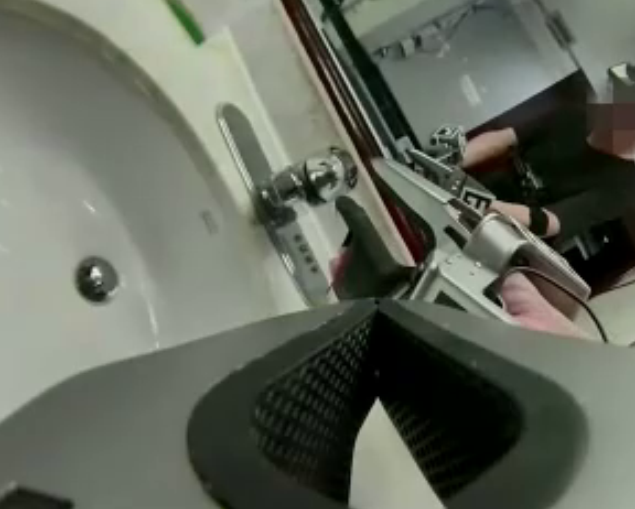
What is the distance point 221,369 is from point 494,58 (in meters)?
2.631

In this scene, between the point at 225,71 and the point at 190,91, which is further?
the point at 225,71

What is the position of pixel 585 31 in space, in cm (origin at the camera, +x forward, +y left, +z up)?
(122.7, -155.9, 117.3)

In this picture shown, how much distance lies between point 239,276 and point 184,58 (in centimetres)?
25.4

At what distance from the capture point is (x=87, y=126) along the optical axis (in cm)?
29.8

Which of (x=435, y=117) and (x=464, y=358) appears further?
(x=435, y=117)

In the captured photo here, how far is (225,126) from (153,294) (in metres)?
0.214

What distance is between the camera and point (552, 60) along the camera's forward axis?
171.8 cm

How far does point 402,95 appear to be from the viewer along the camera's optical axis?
7.349ft

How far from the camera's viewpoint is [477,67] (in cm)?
195.9

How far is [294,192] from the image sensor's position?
0.345 m

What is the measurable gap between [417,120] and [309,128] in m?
2.149

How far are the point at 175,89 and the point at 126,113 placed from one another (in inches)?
2.18

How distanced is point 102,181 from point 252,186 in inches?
6.72

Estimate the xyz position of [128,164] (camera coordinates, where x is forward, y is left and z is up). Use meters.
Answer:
(0.337, 0.206, 0.084)

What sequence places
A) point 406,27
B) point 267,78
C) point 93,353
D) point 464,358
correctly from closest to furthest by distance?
point 464,358, point 93,353, point 267,78, point 406,27

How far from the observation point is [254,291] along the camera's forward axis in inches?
13.86

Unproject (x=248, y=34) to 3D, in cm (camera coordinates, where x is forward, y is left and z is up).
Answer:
(43.2, 12.0, 32.6)

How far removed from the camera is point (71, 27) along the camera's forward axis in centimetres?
21.1

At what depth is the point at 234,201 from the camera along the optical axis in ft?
1.148

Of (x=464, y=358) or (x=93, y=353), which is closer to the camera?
(x=464, y=358)

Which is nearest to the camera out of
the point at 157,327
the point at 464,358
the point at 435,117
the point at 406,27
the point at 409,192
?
the point at 464,358

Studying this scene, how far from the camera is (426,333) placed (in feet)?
0.303
